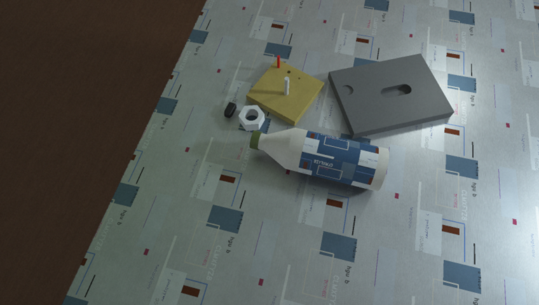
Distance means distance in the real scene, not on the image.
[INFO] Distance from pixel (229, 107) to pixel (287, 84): 10.9 cm
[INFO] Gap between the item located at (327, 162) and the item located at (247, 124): 2.4 cm
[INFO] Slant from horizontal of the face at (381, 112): 0°
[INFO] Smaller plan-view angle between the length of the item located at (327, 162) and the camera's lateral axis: 16°
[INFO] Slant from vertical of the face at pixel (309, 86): 90°
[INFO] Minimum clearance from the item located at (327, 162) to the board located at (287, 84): 3.2 cm
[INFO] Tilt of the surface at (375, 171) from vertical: 54°
